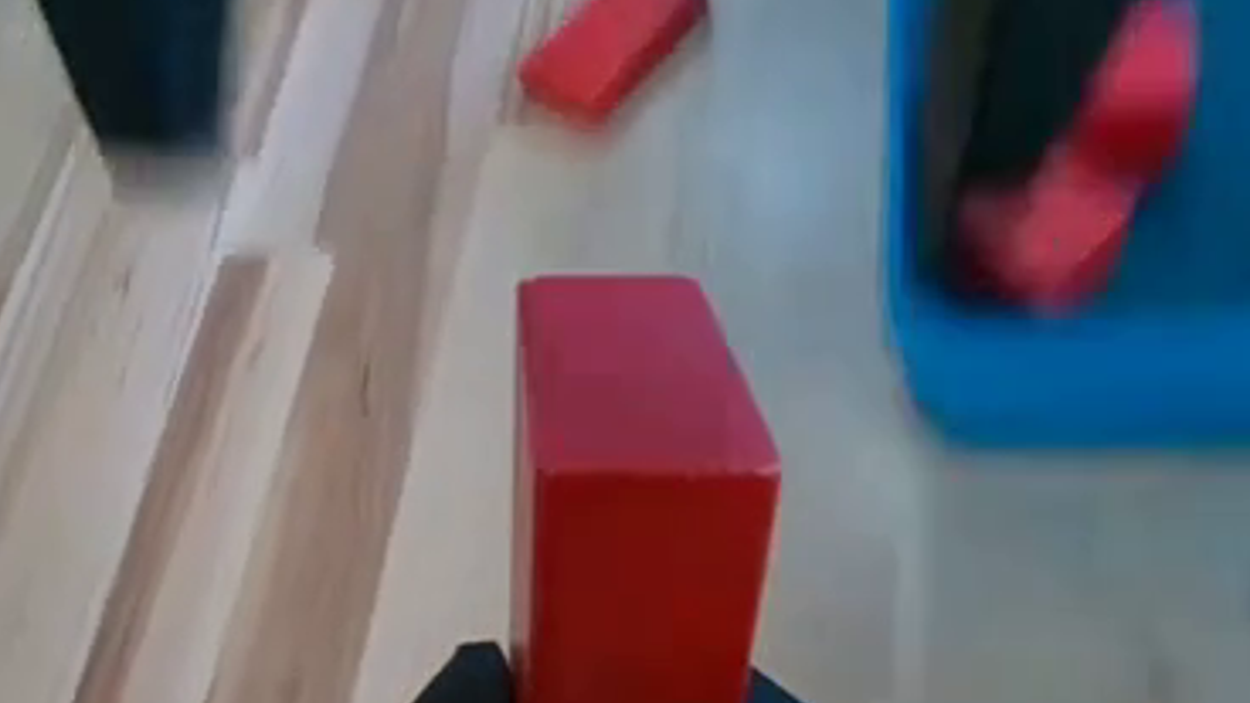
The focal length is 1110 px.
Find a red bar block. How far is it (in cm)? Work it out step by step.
Pixel: (647, 460)
Opposite edges: (516, 662), (744, 667)
Size in pixels = sqrt((744 - 516)**2 + (667 - 662)**2) = 228 px
True size ~ 1.5 cm
Depth = focal length * true size / size in pixels = 1110 * 1.5 / 228 = 7.3 cm
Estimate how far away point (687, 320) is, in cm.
8.5
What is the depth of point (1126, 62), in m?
0.267
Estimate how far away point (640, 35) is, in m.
0.348
